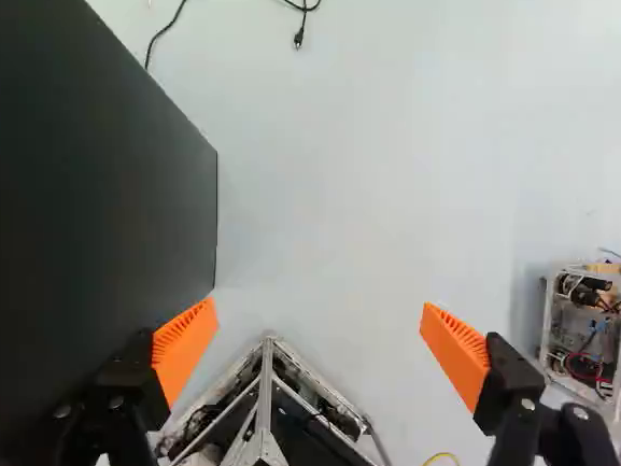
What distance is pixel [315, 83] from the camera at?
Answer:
94.7 centimetres.
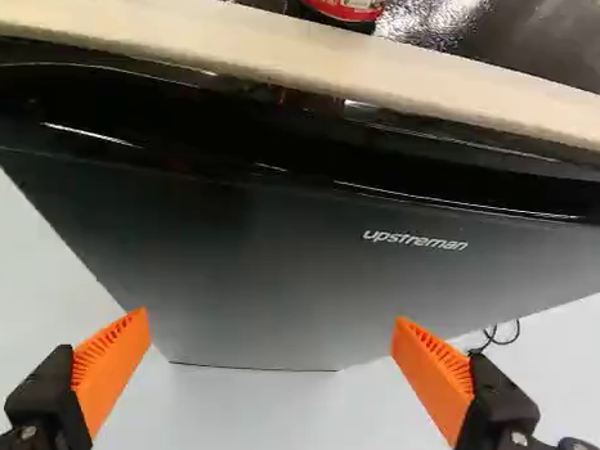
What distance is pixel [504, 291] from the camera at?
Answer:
30.0 centimetres.
